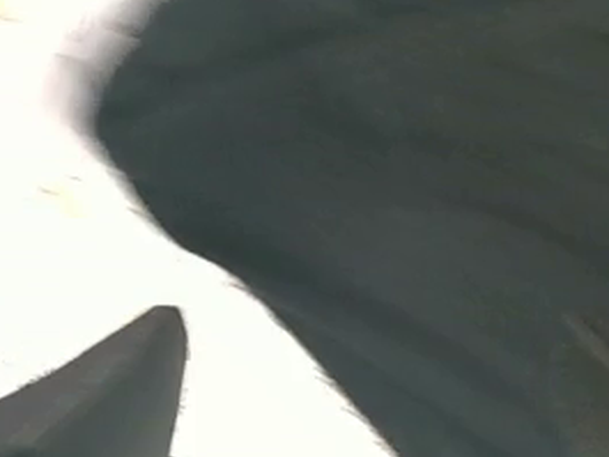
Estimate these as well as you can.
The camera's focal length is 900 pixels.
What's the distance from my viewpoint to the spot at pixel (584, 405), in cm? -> The spot at pixel (584, 405) sits about 11.8cm away.
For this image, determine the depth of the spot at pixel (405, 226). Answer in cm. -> It's roughly 20.2cm from the lens.
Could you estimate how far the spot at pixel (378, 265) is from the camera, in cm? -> Approximately 20.4cm.
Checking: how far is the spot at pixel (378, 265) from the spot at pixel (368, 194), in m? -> Roughly 0.018m.
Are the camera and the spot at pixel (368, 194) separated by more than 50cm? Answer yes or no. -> no
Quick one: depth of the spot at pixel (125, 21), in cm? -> Roughly 17.2cm from the viewpoint.
